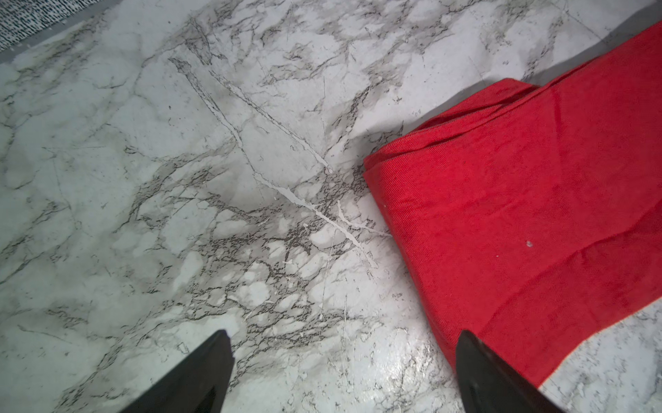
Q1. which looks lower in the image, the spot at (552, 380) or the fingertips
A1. In the image, the spot at (552, 380) appears lower than the fingertips.

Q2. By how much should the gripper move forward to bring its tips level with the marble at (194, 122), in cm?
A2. Around 19.2 cm forward.

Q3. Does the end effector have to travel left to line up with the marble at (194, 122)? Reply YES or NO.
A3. YES

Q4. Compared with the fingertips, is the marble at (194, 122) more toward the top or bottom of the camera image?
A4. The marble at (194, 122) is nearer the top of the camera image than the fingertips.

